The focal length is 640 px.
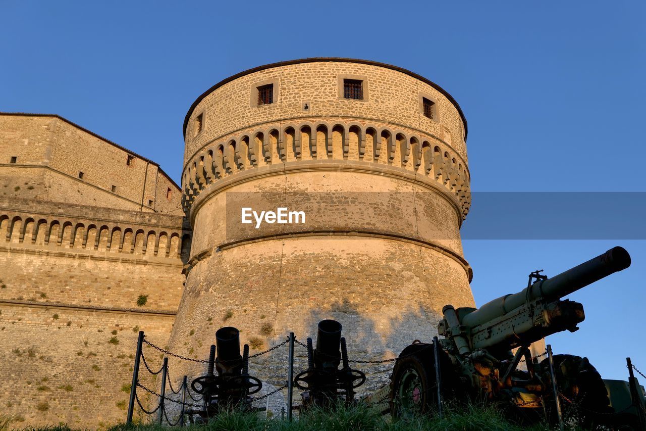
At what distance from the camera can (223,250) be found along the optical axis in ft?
57.2

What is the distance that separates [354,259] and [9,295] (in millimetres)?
10645

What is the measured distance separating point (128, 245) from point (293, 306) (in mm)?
7734

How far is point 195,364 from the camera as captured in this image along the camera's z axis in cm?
1559

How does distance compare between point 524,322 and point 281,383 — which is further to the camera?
point 281,383

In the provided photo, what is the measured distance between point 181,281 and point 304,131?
6616mm

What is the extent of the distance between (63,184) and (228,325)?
16.7m

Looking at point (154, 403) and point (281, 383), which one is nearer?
point (281, 383)

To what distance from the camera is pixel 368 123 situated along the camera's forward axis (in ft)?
57.0

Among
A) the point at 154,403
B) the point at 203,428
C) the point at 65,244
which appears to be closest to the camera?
the point at 203,428

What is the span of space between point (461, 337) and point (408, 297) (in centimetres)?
573

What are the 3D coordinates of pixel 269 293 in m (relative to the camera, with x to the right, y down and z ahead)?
(-1.33, 1.93, 15.73)

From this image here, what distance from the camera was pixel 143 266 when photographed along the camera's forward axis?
66.7 ft

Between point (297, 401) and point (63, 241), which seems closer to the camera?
point (297, 401)

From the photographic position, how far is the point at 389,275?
52.5 feet

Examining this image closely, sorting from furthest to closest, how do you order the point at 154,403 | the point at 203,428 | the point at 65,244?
the point at 65,244
the point at 154,403
the point at 203,428

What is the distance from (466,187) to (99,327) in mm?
11803

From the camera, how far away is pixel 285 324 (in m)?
15.0

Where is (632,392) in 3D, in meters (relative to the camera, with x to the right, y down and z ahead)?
(4.61, 2.64, 9.52)

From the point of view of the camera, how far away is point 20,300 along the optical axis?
1892 cm

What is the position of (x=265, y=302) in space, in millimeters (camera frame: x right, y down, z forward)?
(-1412, 2133, 15594)

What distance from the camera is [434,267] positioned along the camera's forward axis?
55.6ft

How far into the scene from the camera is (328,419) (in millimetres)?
8258
